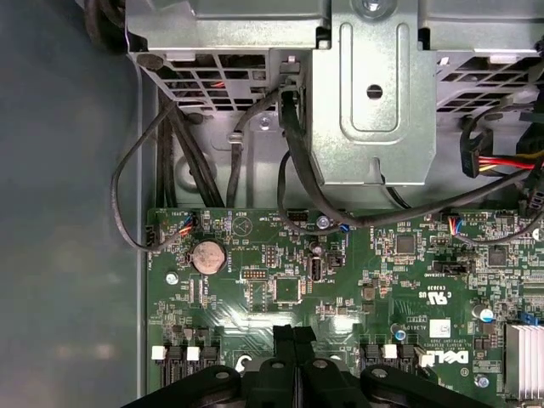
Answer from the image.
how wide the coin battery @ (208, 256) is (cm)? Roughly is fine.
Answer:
approx. 2 centimetres
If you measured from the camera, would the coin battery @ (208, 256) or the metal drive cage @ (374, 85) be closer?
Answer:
the metal drive cage
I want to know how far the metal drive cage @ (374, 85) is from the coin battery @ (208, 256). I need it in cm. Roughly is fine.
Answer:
approx. 13 centimetres
